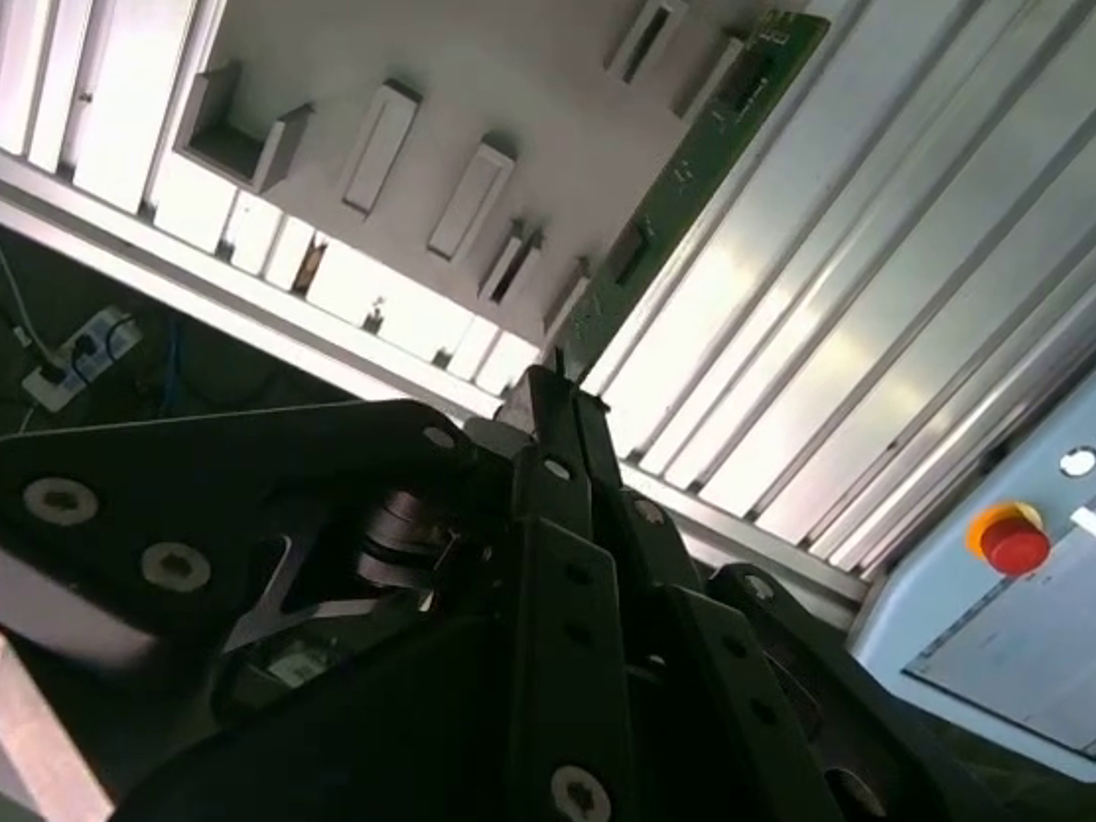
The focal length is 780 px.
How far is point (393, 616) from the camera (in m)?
0.11
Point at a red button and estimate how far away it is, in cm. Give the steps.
Position in the image: (1014, 547)
Opposite edges: (993, 525), (1036, 568)
Apparent size = sqrt((1036 - 993)**2 + (568 - 525)**2) = 61 px
Physical size ~ 2.9 cm
Distance = focal length * physical size / apparent size = 780 * 2.9 / 61 = 37.1 cm
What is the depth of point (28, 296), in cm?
126.9
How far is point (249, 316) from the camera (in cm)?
40.3
